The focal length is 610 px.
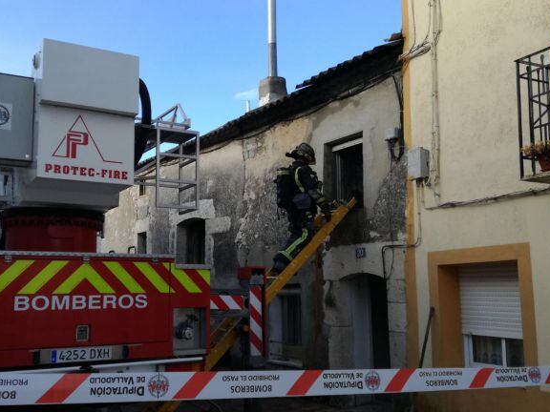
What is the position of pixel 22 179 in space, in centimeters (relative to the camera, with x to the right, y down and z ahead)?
(-229, -24, 536)

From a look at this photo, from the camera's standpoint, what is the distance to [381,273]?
8.39m

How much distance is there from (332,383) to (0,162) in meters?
3.34

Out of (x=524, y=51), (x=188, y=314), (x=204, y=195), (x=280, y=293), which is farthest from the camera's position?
(x=204, y=195)

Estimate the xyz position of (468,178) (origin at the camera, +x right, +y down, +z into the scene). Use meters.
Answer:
(2.26, -0.32, 7.24)

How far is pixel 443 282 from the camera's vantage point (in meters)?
7.58

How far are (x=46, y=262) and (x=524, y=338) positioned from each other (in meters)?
4.92

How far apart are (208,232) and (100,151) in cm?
752

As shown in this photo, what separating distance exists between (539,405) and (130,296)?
170 inches

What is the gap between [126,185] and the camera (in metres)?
5.61

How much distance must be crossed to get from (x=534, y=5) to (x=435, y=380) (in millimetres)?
4288

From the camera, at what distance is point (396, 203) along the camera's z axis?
27.1 ft

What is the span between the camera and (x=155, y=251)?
50.5 ft

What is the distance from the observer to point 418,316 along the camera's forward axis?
25.6 feet

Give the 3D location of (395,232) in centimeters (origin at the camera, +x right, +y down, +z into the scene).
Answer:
(162, 35, 824)

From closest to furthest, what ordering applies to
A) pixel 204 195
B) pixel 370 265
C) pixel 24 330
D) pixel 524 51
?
pixel 24 330 < pixel 524 51 < pixel 370 265 < pixel 204 195

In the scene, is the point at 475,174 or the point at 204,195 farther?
the point at 204,195

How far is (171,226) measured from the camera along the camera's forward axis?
47.5ft

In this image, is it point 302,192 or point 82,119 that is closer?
point 82,119

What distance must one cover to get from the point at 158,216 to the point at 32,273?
1041cm

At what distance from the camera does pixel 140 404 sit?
6395mm

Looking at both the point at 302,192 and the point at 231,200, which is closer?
the point at 302,192

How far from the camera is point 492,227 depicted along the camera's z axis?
695cm
